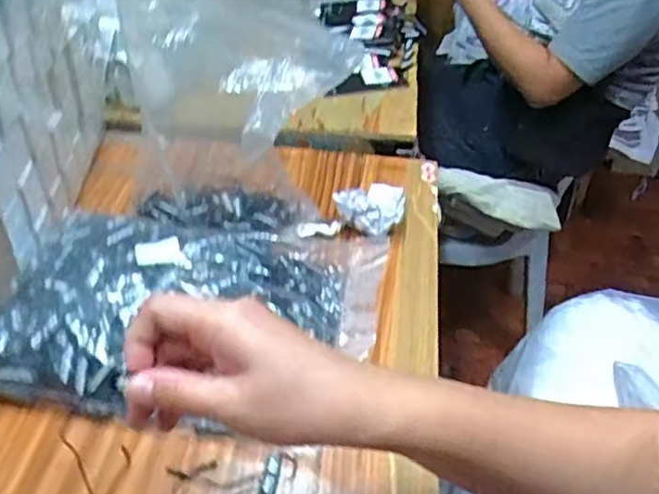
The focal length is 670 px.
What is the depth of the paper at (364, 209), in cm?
61.0
